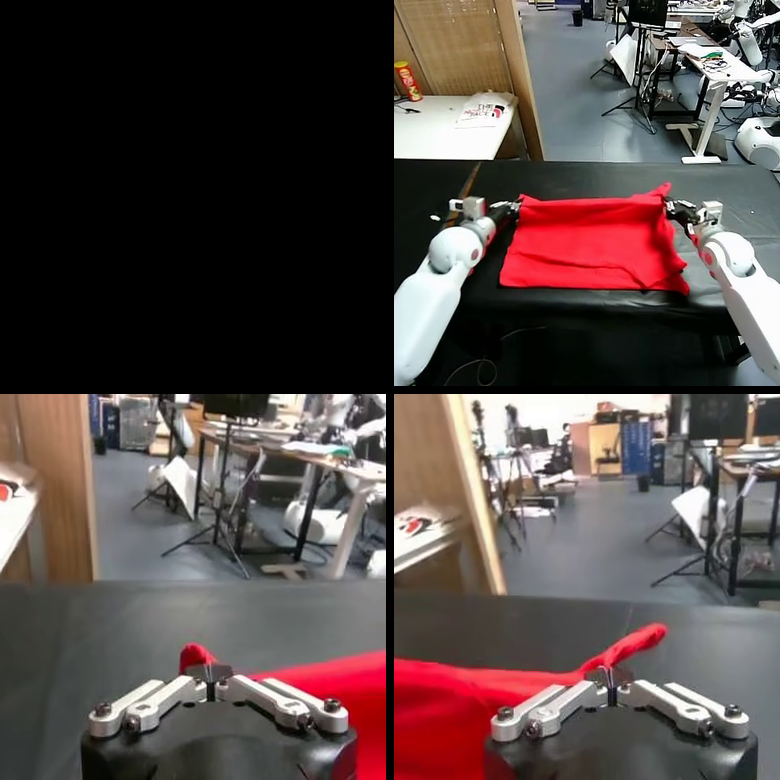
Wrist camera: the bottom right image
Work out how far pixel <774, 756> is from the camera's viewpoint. Maybe 26.1 cm.
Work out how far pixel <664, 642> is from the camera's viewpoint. Maybe 40.8 cm.
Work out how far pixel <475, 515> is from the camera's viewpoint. Maybe 101.2 cm.
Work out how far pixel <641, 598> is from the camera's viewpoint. Maybe 223.5 cm.
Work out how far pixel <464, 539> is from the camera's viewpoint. Maybe 119.3 cm.
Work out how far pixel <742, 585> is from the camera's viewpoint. Maybe 221.2 cm.
